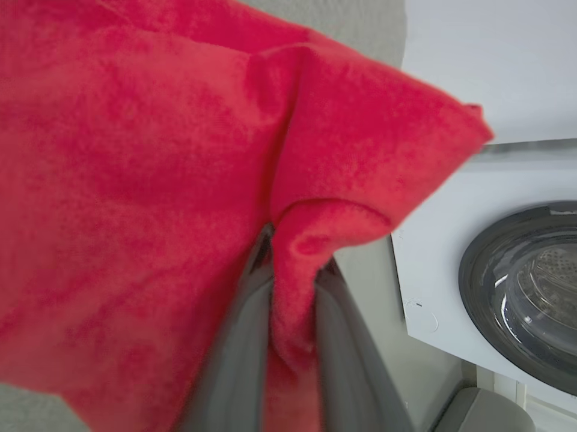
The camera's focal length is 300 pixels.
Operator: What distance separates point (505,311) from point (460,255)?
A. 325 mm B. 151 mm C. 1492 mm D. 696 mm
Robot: B
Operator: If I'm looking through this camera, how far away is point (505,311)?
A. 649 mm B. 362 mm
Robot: A
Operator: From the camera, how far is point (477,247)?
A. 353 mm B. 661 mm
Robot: B
